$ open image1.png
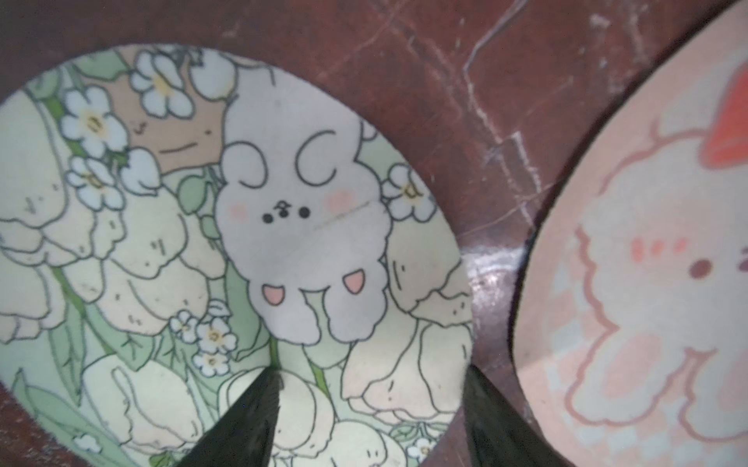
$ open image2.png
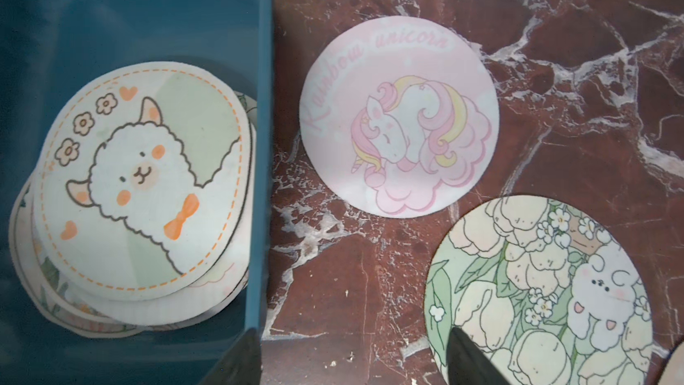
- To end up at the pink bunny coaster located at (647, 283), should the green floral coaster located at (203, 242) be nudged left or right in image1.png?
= right
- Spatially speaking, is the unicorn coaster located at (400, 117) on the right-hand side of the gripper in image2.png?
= yep
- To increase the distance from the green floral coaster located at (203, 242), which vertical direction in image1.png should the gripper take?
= down
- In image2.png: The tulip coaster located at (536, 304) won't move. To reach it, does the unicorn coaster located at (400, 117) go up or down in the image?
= down
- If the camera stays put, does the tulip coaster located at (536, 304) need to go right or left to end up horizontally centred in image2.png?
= left
